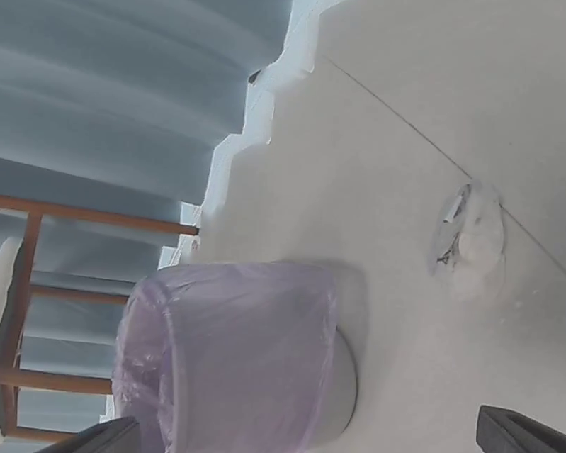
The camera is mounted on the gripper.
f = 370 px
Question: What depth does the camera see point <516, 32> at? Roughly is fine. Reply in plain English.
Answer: Its depth is about 318 mm.

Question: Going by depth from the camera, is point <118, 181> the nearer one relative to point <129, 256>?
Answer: yes

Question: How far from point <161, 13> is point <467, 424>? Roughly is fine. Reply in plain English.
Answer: I'd say 750 mm.

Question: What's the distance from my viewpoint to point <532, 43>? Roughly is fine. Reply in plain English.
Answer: It's about 302 mm away.

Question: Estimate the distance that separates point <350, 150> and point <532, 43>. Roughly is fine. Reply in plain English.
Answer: They're about 273 mm apart.

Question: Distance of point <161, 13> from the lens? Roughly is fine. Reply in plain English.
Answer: 588 mm.

